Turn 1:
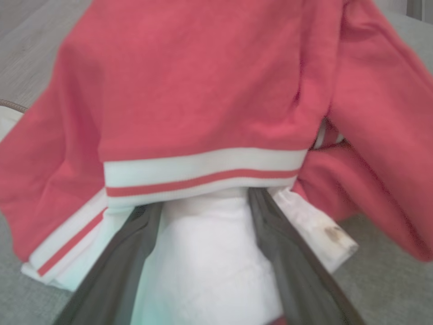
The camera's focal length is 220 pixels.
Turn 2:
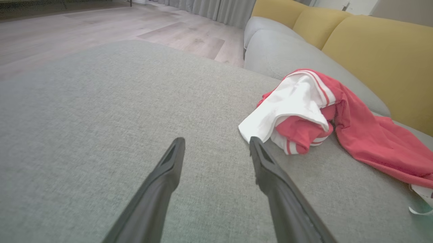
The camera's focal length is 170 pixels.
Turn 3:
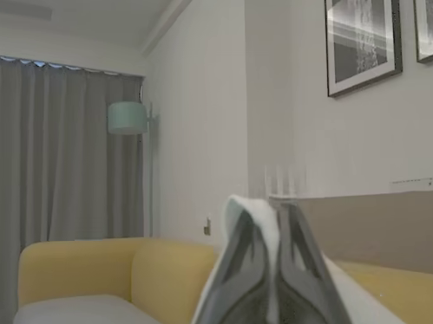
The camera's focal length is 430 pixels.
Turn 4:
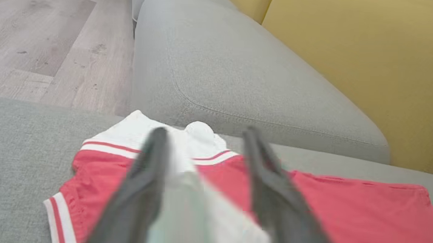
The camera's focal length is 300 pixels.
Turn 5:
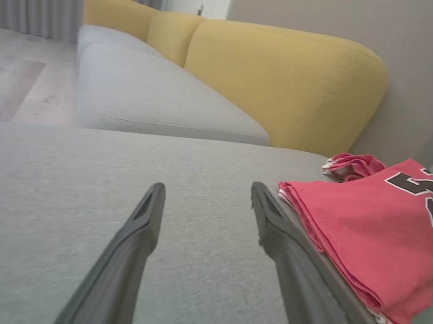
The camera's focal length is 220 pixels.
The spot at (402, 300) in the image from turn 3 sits 82.0 centimeters from the camera.
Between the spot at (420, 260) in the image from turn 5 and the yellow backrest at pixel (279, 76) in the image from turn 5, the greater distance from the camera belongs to the yellow backrest at pixel (279, 76) in the image from turn 5.
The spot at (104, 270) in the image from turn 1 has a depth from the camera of 5.8 centimeters.
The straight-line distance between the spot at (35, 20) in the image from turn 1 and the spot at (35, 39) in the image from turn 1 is 11.2 centimeters.
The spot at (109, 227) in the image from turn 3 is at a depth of 366.9 centimeters.
